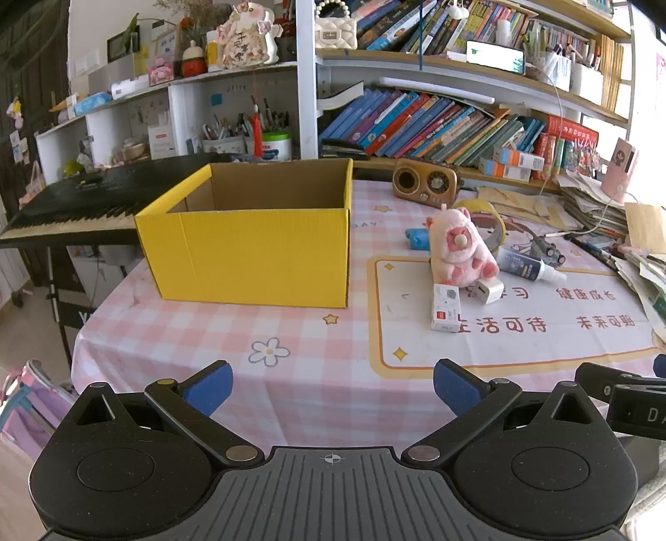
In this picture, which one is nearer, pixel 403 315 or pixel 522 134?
pixel 403 315

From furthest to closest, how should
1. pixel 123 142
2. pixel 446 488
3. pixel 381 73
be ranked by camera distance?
pixel 123 142 > pixel 381 73 > pixel 446 488

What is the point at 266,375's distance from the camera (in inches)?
10.66

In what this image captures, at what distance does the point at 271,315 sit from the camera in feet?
1.100

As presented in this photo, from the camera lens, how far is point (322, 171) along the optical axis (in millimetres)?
452

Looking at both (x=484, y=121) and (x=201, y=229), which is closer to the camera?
(x=201, y=229)

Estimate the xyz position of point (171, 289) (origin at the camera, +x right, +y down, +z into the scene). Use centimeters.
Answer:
(-19.9, 0.2, 34.3)

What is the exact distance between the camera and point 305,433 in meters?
0.300

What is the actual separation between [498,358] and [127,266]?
126.1 centimetres

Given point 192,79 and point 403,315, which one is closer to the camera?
point 403,315

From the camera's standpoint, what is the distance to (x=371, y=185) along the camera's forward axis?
0.691 metres

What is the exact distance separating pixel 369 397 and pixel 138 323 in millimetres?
275

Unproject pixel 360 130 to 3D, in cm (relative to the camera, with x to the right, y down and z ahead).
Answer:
(6.7, -40.9, 73.6)

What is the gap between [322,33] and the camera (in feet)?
1.755

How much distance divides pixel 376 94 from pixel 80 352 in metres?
0.817

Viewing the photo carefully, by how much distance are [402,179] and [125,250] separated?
1.028 meters

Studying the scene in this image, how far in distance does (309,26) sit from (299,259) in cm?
59.4

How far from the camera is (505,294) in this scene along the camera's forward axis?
36.5cm

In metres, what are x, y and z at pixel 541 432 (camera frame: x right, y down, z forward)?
(0.049, 0.035, 0.056)

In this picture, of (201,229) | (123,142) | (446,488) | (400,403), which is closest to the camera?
(446,488)

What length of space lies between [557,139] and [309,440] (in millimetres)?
1009

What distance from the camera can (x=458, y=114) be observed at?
67.2 cm

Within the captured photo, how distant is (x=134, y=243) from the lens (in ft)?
1.764
